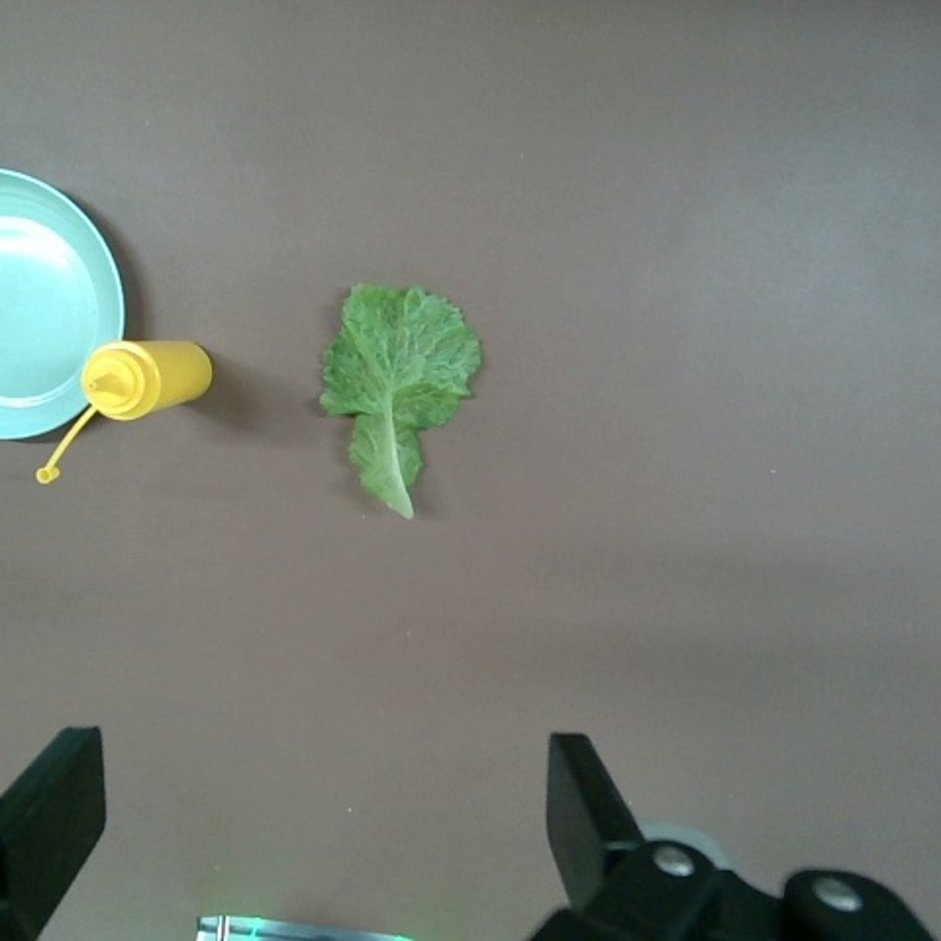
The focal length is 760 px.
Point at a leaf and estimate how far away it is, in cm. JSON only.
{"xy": [402, 361], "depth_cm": 57.1}
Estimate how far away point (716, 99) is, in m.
0.542
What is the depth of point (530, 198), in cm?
55.9
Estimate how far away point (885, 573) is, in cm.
60.1
